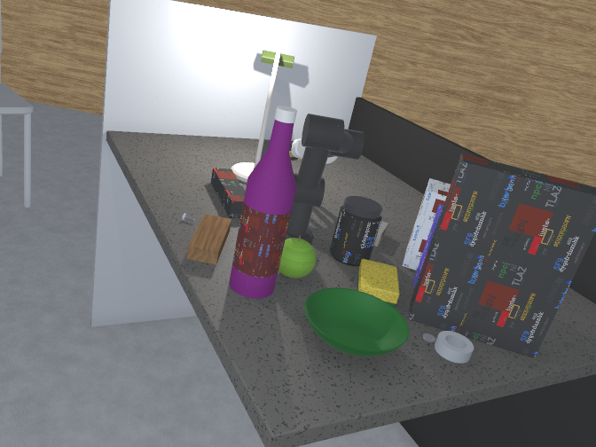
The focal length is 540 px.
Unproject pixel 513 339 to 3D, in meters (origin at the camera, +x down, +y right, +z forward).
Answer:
(0.184, 0.344, 0.873)

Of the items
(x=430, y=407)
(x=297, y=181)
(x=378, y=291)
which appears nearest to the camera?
(x=430, y=407)

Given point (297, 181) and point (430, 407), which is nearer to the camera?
point (430, 407)

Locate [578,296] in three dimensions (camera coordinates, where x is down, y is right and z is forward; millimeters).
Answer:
(150, 574, 1127)

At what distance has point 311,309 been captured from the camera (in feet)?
2.704

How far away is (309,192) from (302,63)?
799 mm

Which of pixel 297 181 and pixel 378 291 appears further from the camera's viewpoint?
pixel 297 181

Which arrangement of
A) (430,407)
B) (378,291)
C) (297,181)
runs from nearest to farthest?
(430,407) < (378,291) < (297,181)

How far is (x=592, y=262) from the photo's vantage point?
1.114 metres

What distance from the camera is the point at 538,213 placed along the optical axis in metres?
0.795

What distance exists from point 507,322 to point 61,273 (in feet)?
5.383

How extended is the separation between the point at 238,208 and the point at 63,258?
4.088 ft

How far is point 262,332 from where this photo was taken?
786 mm

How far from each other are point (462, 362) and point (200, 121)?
1067 millimetres

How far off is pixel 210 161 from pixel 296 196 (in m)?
0.499

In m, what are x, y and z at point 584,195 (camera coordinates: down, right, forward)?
(-0.039, 0.400, 0.772)

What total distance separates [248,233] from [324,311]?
0.560ft

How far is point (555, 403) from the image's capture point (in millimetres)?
1192

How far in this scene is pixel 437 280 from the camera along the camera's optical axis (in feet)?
2.845

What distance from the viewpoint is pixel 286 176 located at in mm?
794

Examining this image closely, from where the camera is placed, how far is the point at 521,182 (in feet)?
2.573

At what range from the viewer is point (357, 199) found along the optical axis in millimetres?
1034
